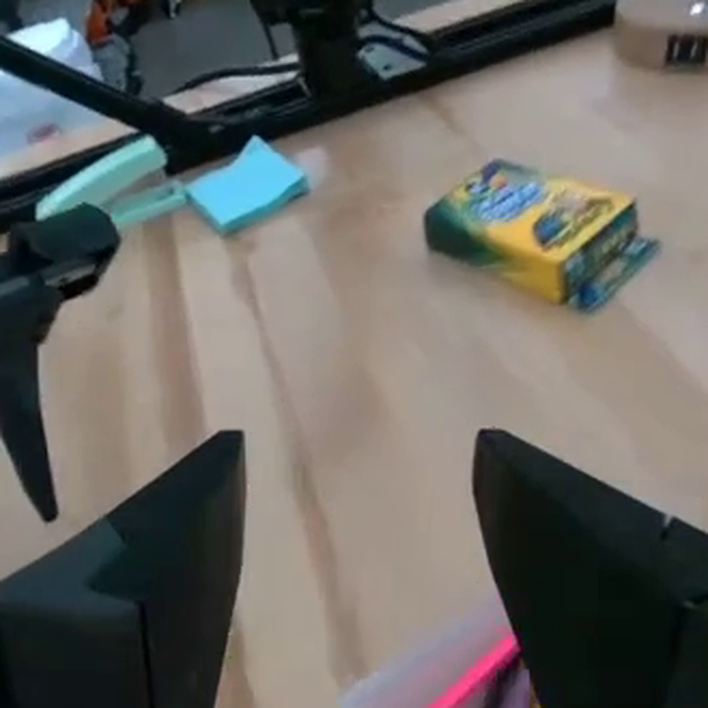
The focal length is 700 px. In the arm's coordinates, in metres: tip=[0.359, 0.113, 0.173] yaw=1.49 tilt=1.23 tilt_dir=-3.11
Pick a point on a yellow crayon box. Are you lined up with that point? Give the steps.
Yellow crayon box: pixel (530, 224)
Spot straight below the gripper: below the picture
Gap right in the picture: about 0.082 m
Gap up in the picture: about 0.267 m
Picture right, in the arm's axes = (cos(yaw), sin(yaw)) = (cos(1.49), sin(1.49)) = (0.081, 0.997)
Picture up, in the arm's axes = (-sin(yaw), cos(yaw)) = (-0.997, 0.081)
Move = gap right * picture right + gap up * picture up = 0.082 * (0.081, 0.997) + 0.267 * (-0.997, 0.081) = (-0.260, 0.103) m
Target = tip + move = (0.359, 0.113) + (-0.260, 0.103) = (0.099, 0.216) m
Length of the move = sqrt((-0.260)^2 + 0.103^2) = 0.280 m
Lined up (within 0.02 m)? 0.280 >= 0.02, so no
